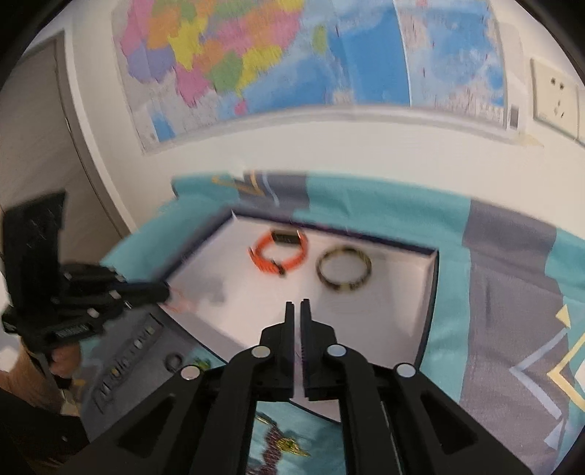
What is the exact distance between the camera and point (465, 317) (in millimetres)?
166

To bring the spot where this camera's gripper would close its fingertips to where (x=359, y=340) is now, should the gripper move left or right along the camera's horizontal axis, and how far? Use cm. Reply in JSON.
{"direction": "right", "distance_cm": 5.9}

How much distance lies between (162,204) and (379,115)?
82.3 centimetres

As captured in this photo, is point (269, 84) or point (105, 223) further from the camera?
point (105, 223)

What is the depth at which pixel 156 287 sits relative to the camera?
0.16m

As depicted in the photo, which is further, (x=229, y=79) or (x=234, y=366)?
(x=229, y=79)

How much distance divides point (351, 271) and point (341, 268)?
0.01 meters

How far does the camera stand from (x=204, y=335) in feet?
0.72

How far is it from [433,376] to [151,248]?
0.48 meters

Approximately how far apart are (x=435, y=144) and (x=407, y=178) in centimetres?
6.8

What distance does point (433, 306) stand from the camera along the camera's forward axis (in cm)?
15.9

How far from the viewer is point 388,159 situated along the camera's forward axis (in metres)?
0.28

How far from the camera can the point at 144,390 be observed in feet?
0.56

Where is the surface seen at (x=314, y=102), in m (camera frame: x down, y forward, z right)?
(-0.218, 0.271, 0.031)

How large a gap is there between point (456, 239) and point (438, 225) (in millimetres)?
35

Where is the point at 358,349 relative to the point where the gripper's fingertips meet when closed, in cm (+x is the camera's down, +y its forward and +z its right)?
(4.8, 4.9, 5.6)

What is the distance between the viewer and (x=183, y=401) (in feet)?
0.17

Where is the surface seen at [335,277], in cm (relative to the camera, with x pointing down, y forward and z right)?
(2.7, 24.4, 4.6)

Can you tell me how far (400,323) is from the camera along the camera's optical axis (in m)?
0.19

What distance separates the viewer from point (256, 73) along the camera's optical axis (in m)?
0.27

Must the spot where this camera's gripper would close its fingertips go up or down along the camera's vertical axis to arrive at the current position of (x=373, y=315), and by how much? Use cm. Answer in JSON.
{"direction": "down", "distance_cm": 2.3}

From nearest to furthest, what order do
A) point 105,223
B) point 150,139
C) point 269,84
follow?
point 269,84, point 150,139, point 105,223

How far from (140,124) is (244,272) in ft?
2.11

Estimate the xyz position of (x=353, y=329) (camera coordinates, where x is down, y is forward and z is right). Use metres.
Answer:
(0.071, 0.193, 0.056)

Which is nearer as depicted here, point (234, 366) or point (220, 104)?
point (234, 366)

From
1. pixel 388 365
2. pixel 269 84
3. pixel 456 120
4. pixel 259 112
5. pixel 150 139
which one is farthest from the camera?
pixel 150 139

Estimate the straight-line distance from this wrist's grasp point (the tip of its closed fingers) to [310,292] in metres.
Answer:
0.11
